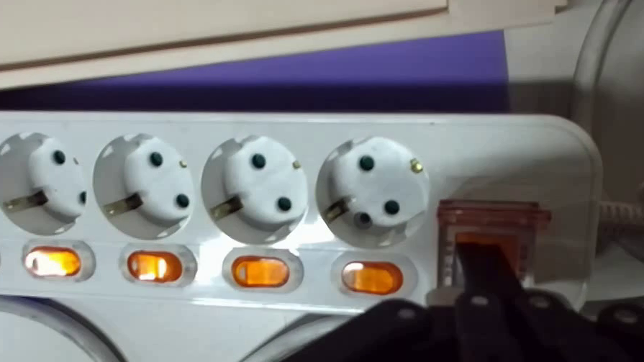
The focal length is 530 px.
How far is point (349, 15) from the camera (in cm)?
20.1
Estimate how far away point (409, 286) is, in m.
0.186
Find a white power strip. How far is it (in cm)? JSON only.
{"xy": [470, 157], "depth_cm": 17.3}
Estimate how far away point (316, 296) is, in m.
0.193
